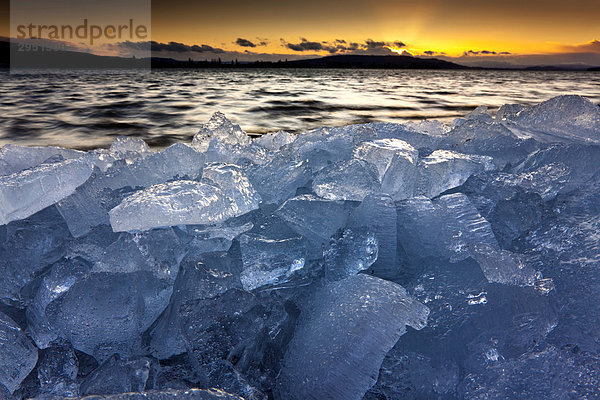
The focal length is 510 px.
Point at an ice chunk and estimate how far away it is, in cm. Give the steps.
Pixel: (172, 207)
Edges: (109, 214), (230, 200)
Size in pixels = √((230 − 109)² + (214 − 200)²) = 122 px
Physical size ≈ 18.0 cm
Distance from the camera = focal length × physical size / size in pixels = 510 × 18.0 / 122 = 75.2 cm
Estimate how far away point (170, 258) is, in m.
0.779
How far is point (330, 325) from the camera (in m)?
0.645
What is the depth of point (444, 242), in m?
0.776
